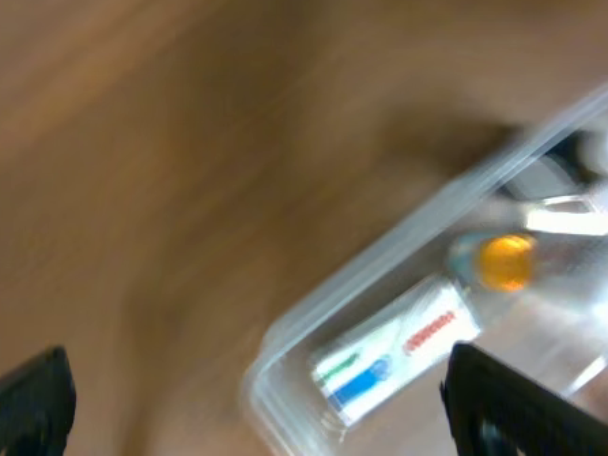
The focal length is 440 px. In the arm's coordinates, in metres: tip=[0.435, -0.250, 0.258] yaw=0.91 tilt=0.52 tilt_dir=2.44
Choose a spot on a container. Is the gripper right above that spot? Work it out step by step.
Container: pixel (556, 340)
Spot straight below the gripper: (254, 272)
Offset right in the image ≈ 0.255 m
Offset up in the image ≈ -0.055 m
Image right, in the arm's axes = (cos(yaw), sin(yaw)) = (cos(0.91), sin(0.91)) = (0.614, 0.790)
Image up, in the arm's axes = (-sin(yaw), cos(yaw)) = (-0.790, 0.614)
Move = offset right · image right + offset up · image up = 0.255 · (0.614, 0.790) + (-0.055) · (-0.790, 0.614) = (0.200, 0.168) m
Target = tip + move = (0.435, -0.250) + (0.200, 0.168) = (0.635, -0.082) m
Length of the move = √(0.200² + 0.168²) = 0.261 m
Lined up (within 0.02 m)? 0.261 ≥ 0.02, so no
